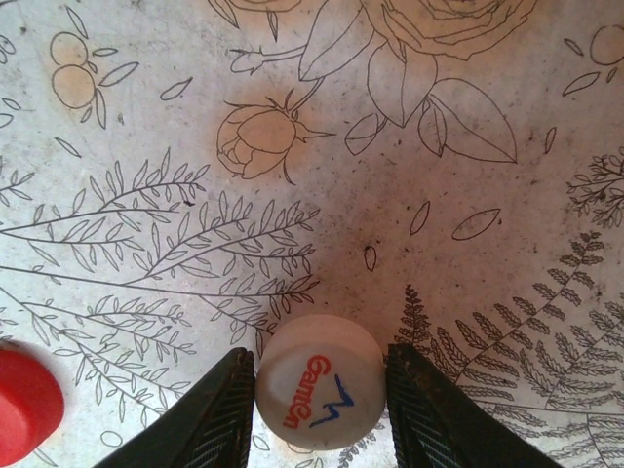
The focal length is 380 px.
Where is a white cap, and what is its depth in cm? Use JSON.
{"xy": [320, 382], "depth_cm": 8.7}
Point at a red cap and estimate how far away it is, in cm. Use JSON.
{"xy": [24, 405], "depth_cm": 9.9}
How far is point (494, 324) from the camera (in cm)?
9.6
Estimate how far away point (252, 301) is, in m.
0.098
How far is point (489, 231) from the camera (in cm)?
9.1
